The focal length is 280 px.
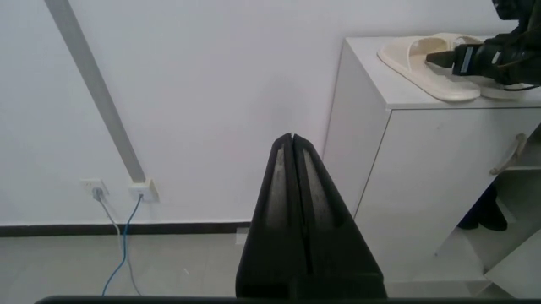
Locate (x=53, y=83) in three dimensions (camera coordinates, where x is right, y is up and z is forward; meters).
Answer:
(-0.442, 0.149, 0.560)

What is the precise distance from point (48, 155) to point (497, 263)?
3.732ft

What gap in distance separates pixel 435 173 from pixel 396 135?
0.406 feet

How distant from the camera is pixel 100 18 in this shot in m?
0.49

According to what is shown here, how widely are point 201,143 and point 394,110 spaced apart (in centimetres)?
46.2

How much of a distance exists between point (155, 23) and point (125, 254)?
70.3 centimetres

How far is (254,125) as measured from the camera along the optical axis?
0.65 meters

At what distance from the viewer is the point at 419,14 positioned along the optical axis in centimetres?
52.3

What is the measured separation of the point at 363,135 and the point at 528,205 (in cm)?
46.0

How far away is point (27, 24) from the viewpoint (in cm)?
48.9

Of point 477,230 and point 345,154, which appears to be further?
point 477,230

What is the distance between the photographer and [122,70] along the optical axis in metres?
0.55

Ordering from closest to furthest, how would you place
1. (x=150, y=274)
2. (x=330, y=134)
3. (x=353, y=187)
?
(x=353, y=187) < (x=330, y=134) < (x=150, y=274)

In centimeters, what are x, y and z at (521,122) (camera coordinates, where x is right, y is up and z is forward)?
(35.3, 4.7, 38.6)

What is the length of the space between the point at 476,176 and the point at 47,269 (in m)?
1.12

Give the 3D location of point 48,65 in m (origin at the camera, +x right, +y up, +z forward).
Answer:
(-0.434, 0.178, 0.537)

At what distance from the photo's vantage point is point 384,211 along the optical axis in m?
0.50

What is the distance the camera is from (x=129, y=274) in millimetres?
828

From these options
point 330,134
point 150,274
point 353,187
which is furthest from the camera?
point 150,274

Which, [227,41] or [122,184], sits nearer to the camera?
[227,41]

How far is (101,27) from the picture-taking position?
50.3 cm

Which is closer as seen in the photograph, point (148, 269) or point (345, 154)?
point (345, 154)

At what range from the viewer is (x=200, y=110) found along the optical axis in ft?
2.03
